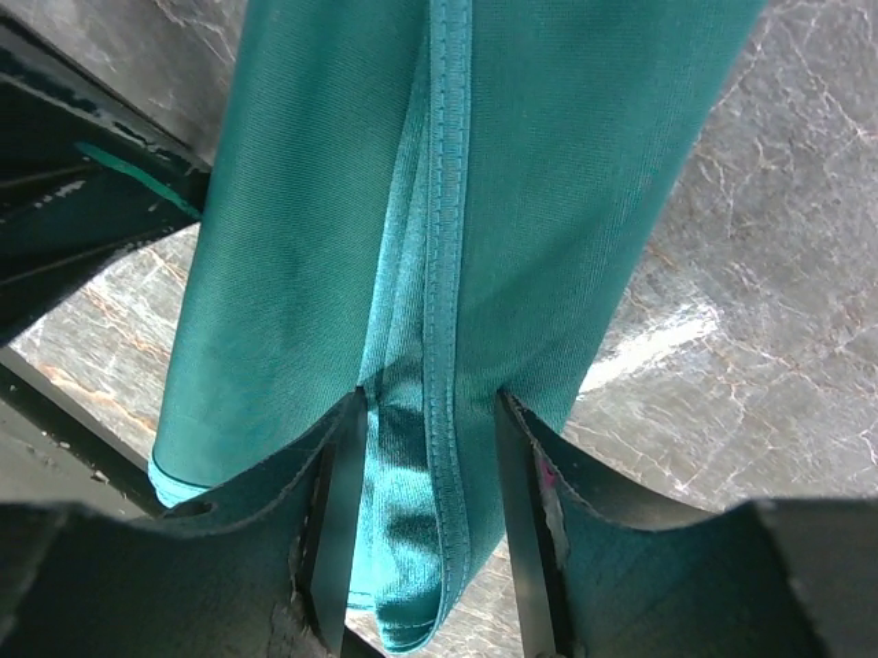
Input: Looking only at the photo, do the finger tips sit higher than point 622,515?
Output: yes
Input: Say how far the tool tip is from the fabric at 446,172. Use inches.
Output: about 2.5 inches
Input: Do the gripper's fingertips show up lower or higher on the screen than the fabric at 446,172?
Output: lower
